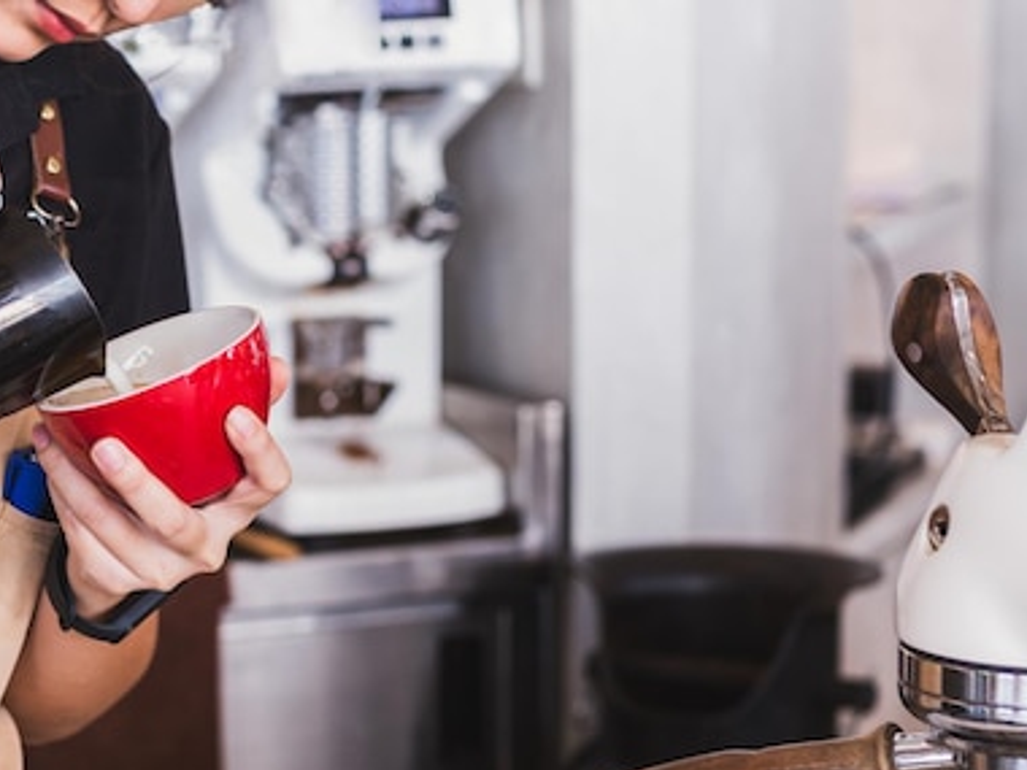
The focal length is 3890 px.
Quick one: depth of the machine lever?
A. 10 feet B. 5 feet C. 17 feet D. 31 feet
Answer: B
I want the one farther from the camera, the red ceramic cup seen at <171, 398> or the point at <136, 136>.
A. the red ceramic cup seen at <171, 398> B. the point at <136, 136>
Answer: B
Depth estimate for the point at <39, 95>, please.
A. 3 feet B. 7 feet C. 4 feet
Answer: B
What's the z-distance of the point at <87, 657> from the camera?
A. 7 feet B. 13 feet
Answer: A
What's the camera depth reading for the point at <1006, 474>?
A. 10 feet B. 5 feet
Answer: B
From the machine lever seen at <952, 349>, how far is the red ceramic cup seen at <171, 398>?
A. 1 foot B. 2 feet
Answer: A
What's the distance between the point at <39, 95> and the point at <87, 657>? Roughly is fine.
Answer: 1 foot
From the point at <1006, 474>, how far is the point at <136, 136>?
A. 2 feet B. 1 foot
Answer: A
